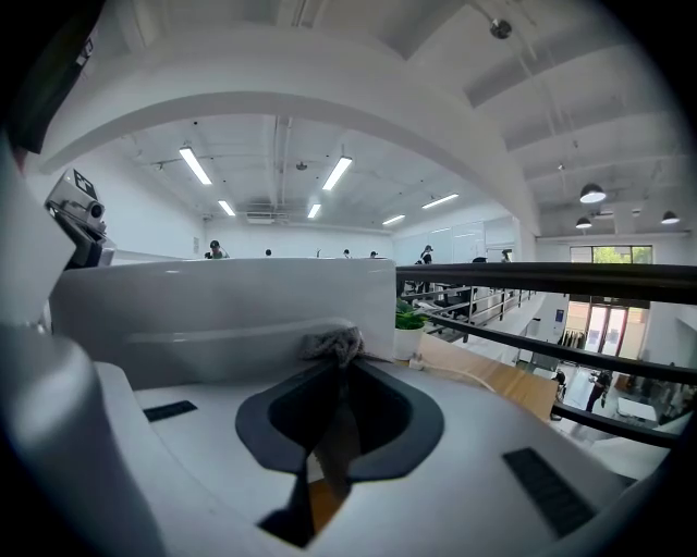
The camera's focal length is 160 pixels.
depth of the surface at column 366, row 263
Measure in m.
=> It's about 0.130 m away.
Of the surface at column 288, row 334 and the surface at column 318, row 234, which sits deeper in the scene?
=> The surface at column 318, row 234 sits farther back.
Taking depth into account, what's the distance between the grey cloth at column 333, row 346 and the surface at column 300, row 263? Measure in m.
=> roughly 0.056 m
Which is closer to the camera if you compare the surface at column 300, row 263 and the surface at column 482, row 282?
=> It looks like the surface at column 300, row 263 is nearer.
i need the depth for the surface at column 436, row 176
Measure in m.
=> Its depth is about 3.598 m.
